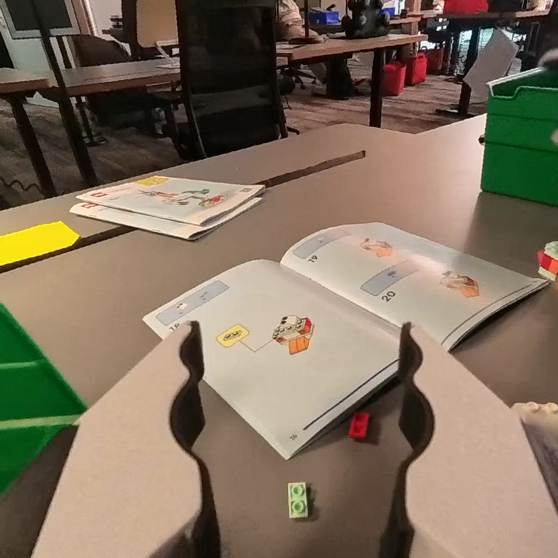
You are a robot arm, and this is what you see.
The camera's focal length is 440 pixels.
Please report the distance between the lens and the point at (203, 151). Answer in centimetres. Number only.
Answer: 217.5
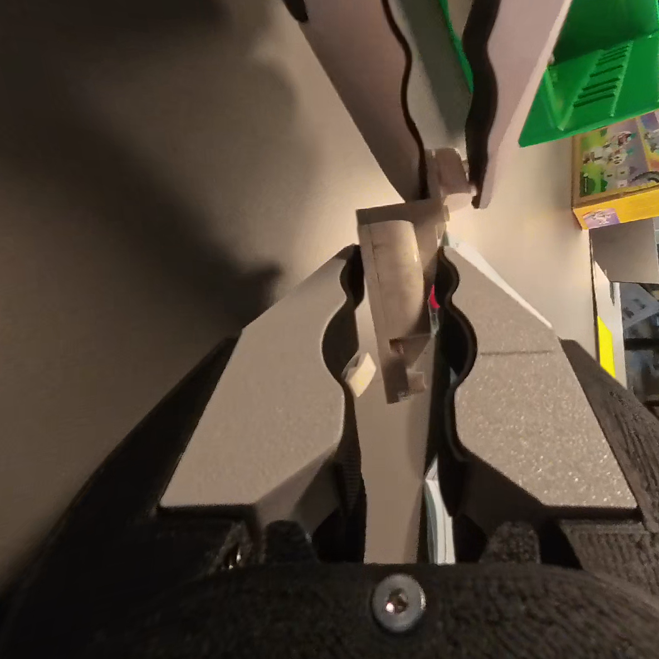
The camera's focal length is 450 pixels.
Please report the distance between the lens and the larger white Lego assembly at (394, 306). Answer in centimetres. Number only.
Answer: 11.7
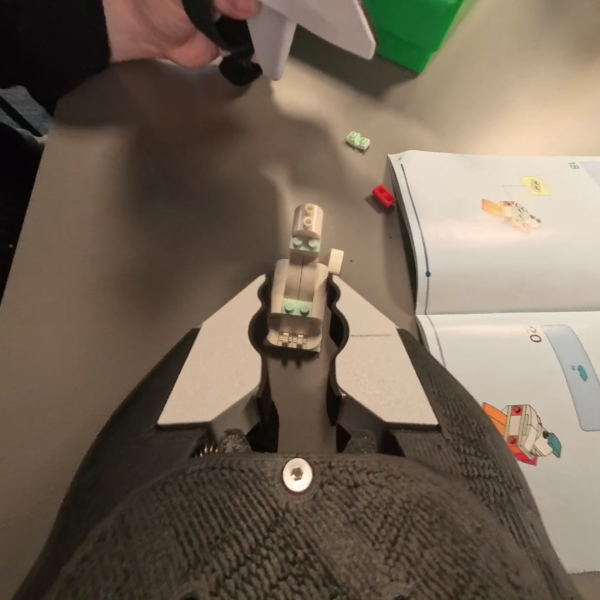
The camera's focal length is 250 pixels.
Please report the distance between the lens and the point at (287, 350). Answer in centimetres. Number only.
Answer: 14.4
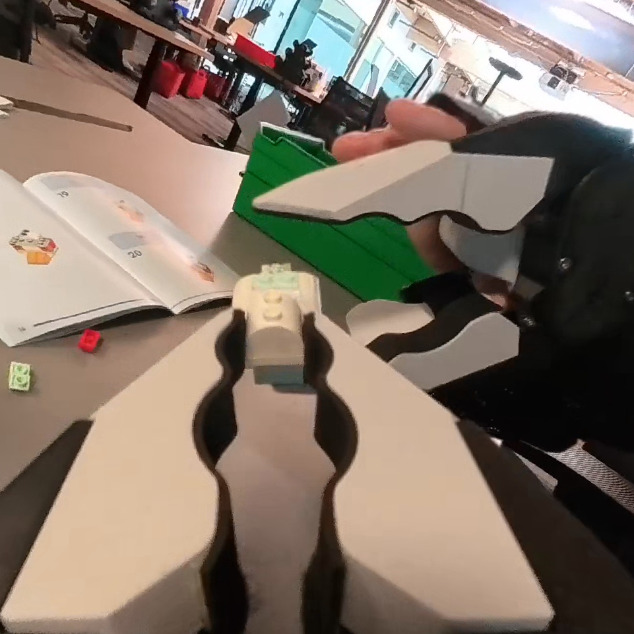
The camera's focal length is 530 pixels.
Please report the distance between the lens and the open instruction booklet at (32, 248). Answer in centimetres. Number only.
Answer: 31.8
